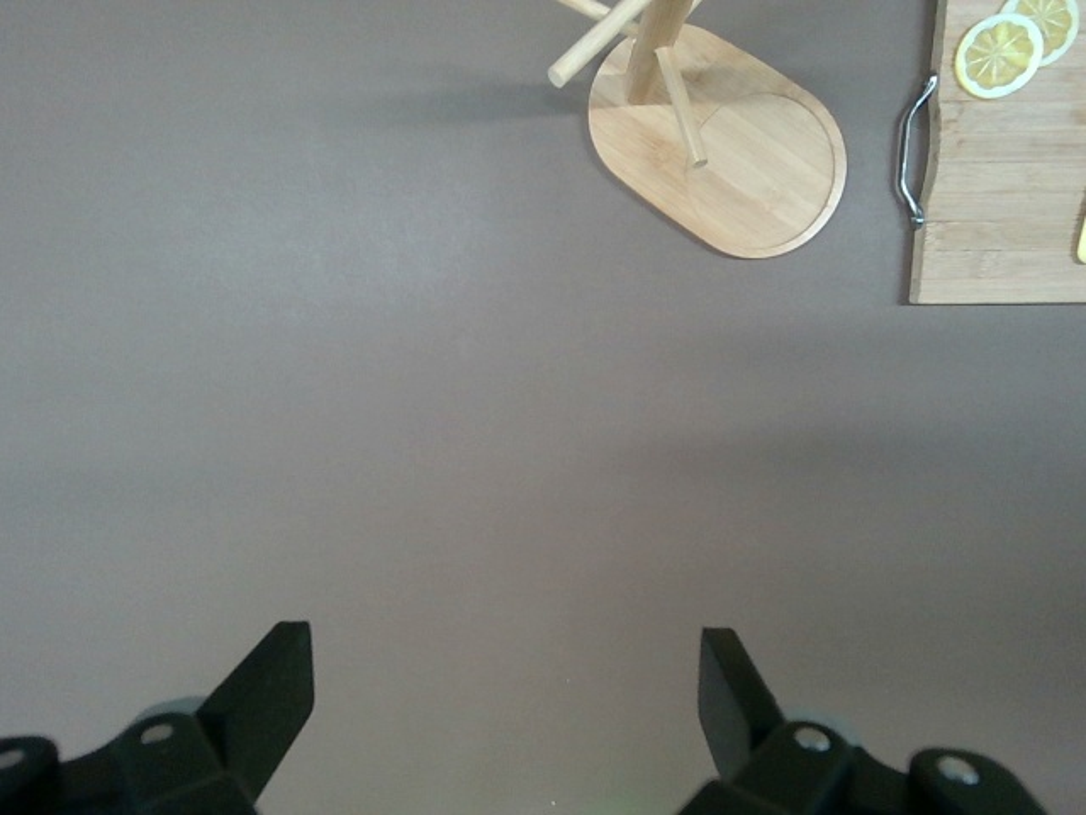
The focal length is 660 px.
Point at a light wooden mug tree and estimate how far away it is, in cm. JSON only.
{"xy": [774, 140], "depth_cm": 52.3}
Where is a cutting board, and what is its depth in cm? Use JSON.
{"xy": [1005, 182], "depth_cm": 51.7}
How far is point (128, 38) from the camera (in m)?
0.530
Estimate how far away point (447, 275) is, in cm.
55.9
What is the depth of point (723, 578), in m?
0.605
